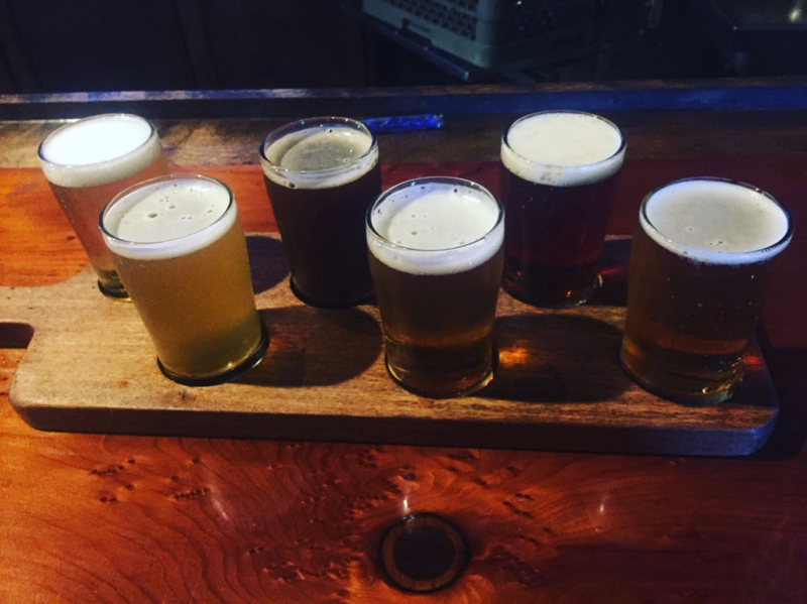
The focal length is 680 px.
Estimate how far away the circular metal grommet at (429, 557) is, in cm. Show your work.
Edges: (379, 551), (469, 551)
Actual size ~ 3.8 cm
Apparent size = 469 - 379 = 90 px
Depth = focal length * actual size / apparent size = 680 * 3.8 / 90 = 28.7 cm
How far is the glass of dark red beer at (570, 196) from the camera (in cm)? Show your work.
Edges: (563, 110), (563, 306)
Actual size ~ 10.5 cm
Apparent size = 306 - 110 = 196 px
Depth = focal length * actual size / apparent size = 680 * 10.5 / 196 = 36.4 cm
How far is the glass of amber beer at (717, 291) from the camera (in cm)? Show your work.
Edges: (731, 180), (654, 392)
Actual size ~ 9.9 cm
Apparent size = sqrt((731 - 654)**2 + (392 - 180)**2) = 226 px
Depth = focal length * actual size / apparent size = 680 * 9.9 / 226 = 29.8 cm
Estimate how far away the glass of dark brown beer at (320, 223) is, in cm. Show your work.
Edges: (316, 117), (332, 307)
Actual size ~ 10.3 cm
Apparent size = sqrt((332 - 316)**2 + (307 - 117)**2) = 191 px
Depth = focal length * actual size / apparent size = 680 * 10.3 / 191 = 36.7 cm
